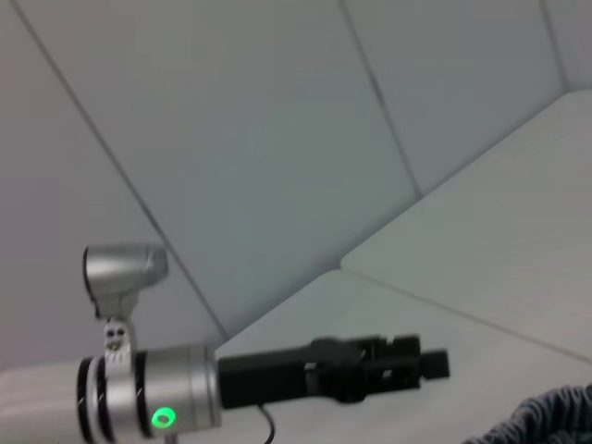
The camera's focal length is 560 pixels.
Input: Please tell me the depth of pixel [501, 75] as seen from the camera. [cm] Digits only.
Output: 95.8
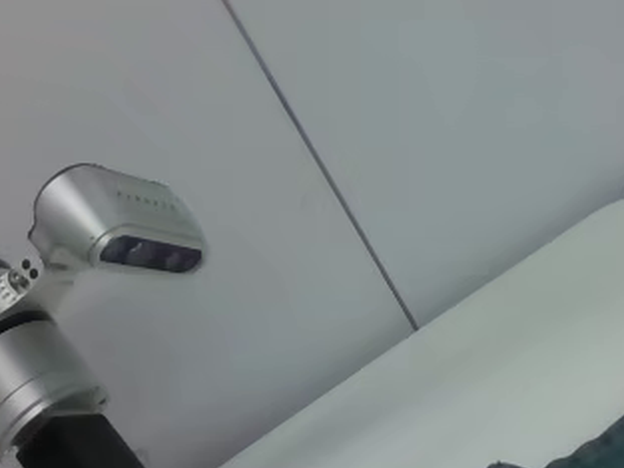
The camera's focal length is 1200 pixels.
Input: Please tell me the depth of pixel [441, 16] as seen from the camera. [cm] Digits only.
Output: 91.7
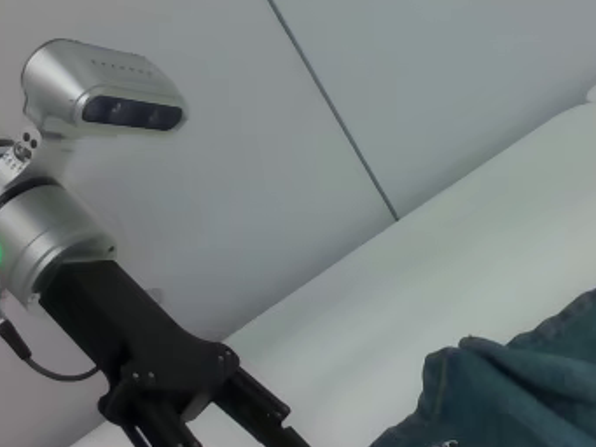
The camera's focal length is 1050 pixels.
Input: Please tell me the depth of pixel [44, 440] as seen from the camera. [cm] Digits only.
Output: 88.2
